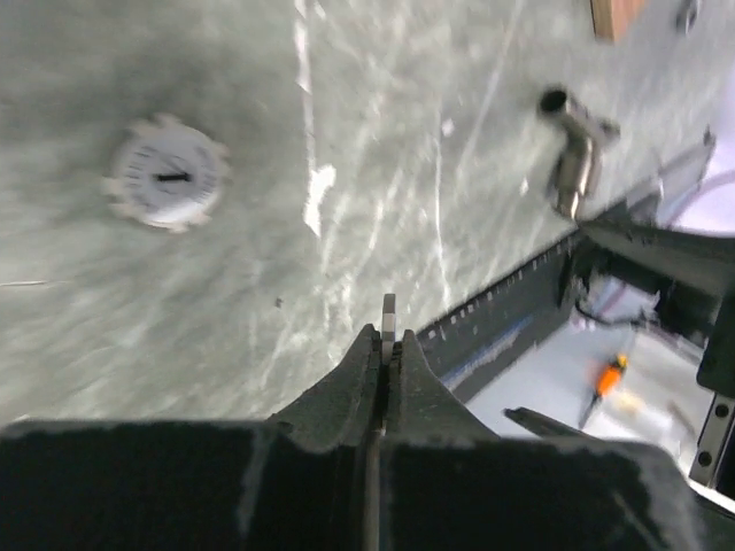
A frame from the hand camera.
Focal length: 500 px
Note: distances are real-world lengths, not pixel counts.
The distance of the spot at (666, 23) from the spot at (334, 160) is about 13.1 inches.
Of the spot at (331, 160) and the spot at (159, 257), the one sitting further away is the spot at (331, 160).
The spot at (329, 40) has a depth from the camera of 7.3 inches.
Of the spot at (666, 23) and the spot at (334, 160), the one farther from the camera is the spot at (666, 23).
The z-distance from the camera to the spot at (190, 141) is 6.6 inches.
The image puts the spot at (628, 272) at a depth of 18.7 inches.
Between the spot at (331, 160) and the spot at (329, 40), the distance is 1.8 inches.
